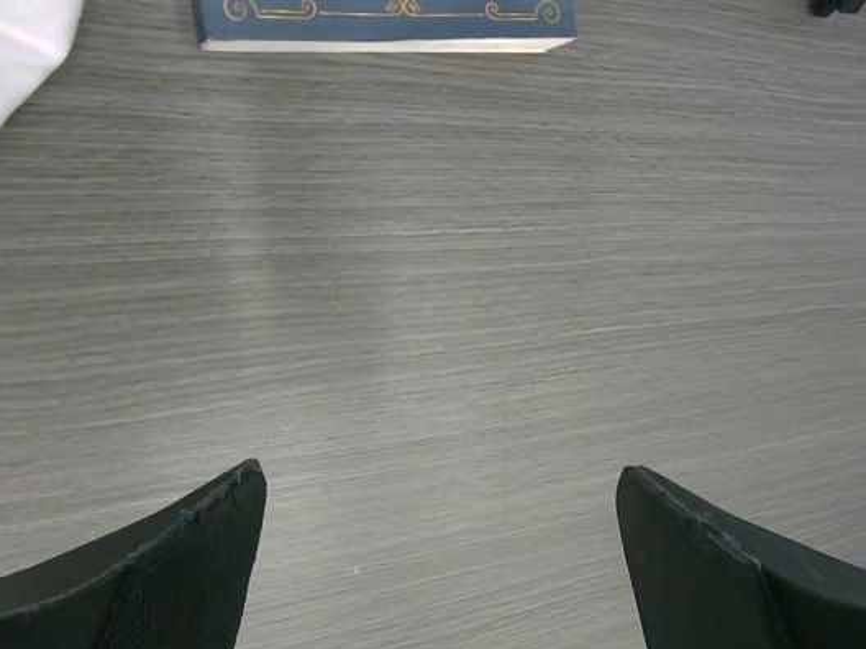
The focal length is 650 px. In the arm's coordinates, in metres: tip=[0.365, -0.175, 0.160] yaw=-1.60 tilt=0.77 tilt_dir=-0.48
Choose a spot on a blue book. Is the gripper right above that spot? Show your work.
Blue book: pixel (232, 25)
Spot straight below the gripper: (317, 378)
Gap right in the image ≈ -0.030 m
Gap up in the image ≈ 0.129 m
Image right, in the arm's axes = (cos(yaw), sin(yaw)) = (cos(-1.60), sin(-1.60)) = (-0.029, -1.000)
Image up, in the arm's axes = (-sin(yaw), cos(yaw)) = (1.000, -0.029)
Move = gap right × image right + gap up × image up = -0.030 × (-0.029, -1.000) + 0.129 × (1.000, -0.029) = (0.130, 0.026) m
New position = tip + move = (0.365, -0.175) + (0.130, 0.026) = (0.495, -0.149) m
Length of the move = √(0.130² + 0.026²) = 0.133 m
Lined up (within 0.02 m)? 0.133 ≥ 0.02, so no
